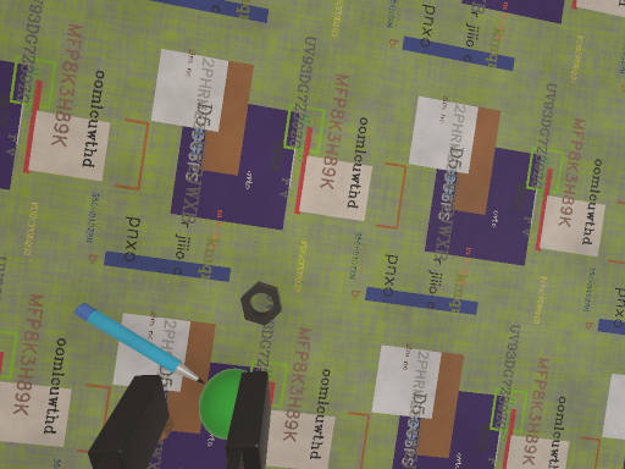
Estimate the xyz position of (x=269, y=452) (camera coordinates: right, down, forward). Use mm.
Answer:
(-40, 201, 309)

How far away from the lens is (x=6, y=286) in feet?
0.951

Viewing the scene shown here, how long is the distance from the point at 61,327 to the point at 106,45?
0.250 metres

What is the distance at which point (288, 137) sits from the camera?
306mm

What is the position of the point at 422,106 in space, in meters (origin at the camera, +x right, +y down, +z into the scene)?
(0.104, -0.120, 0.315)

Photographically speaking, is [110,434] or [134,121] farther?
[134,121]

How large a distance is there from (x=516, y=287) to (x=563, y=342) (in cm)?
7.3

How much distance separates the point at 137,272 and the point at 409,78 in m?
0.305

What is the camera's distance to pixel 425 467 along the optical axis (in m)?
0.321

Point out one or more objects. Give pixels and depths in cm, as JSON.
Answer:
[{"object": "marker", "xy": [134, 341], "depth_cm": 28.8}, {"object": "nut", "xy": [259, 315], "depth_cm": 29.4}, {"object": "ball", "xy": [219, 402], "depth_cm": 25.7}]

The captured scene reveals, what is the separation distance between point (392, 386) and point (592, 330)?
208 millimetres

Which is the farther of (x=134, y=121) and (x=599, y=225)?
(x=599, y=225)

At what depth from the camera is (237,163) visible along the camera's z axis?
0.303 metres

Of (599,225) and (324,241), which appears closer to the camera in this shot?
(324,241)

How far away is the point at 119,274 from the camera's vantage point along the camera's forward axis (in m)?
0.297

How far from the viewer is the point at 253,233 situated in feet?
1.001

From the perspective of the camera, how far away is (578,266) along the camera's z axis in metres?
0.330

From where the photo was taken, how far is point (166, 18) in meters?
0.296
